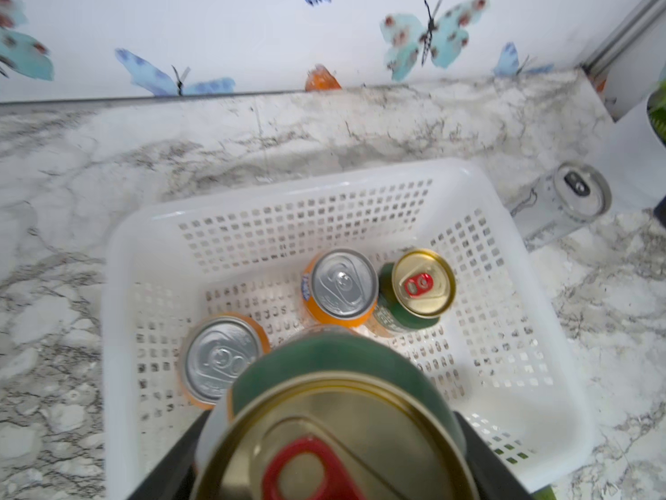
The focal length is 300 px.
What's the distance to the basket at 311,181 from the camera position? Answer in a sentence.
It's roughly 27.7 cm from the lens.
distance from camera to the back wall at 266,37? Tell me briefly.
About 38.7 cm from the camera.
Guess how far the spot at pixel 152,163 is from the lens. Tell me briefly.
About 37.2 cm.
